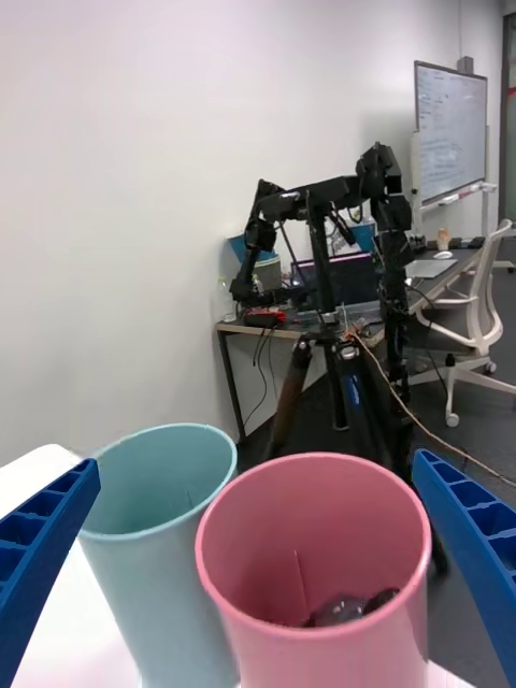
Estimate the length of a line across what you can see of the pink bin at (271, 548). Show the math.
True size ≈ 14.3 cm
Opposite edges: (199, 570), (426, 570)
Size in the image = 426 - 199 = 227 px
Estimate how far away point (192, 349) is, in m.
1.893
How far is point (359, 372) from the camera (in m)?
0.822
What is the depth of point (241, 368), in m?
2.134
